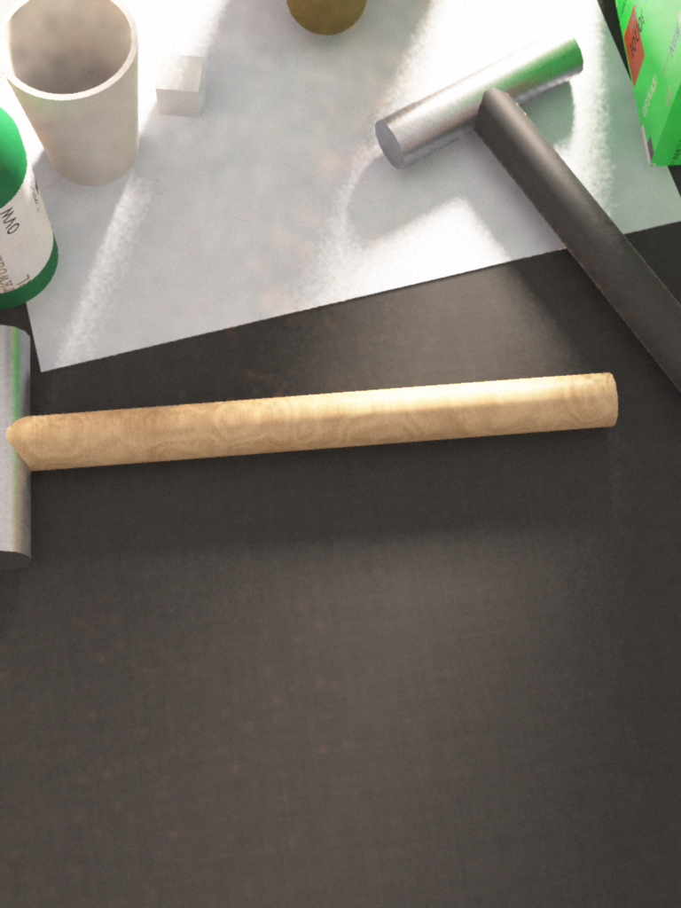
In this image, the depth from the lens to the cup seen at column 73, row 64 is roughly 69.7cm.
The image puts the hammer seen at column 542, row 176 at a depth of 69.1cm.
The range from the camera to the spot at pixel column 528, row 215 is 71.1cm.
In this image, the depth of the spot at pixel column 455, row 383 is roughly 67.5cm.
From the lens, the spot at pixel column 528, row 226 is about 70.8cm away.
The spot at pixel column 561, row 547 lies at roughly 64.4cm from the camera.
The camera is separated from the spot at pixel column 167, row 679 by 61.9cm.
